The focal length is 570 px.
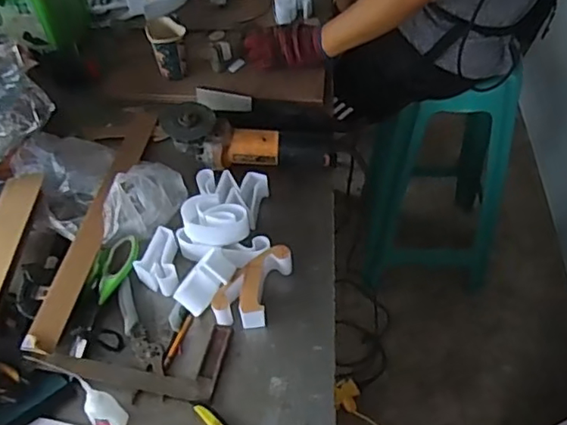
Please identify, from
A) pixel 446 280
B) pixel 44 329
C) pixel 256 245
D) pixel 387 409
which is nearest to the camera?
pixel 44 329

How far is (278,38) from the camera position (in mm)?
1130

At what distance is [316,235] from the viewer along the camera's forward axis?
2.883ft

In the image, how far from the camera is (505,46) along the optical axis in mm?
1142

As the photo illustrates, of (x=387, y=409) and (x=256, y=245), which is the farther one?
(x=387, y=409)

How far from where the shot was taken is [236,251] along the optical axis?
0.831 meters

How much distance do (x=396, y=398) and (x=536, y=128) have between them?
3.660 ft

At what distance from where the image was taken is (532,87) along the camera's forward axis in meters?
2.050

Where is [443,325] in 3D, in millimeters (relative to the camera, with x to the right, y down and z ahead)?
(461, 325, 1590)

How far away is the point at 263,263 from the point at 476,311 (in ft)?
3.290

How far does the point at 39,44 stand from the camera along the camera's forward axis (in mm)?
1155

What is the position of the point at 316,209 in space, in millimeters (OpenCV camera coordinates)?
(56, -2, 930)

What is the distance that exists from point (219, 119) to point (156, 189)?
0.160 m

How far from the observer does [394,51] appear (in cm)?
116.8

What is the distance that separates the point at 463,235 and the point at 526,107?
0.538m

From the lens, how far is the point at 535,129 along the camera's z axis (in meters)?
1.997

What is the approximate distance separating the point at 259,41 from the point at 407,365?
93.3 cm

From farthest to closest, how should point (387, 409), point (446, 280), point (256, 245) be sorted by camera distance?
point (446, 280) > point (387, 409) > point (256, 245)

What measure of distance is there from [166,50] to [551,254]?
1.338 metres

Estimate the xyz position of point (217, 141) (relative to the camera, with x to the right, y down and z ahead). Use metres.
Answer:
(-0.104, -0.111, 0.945)

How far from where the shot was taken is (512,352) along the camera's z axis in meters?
1.547

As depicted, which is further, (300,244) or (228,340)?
(300,244)

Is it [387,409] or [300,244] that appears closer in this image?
[300,244]
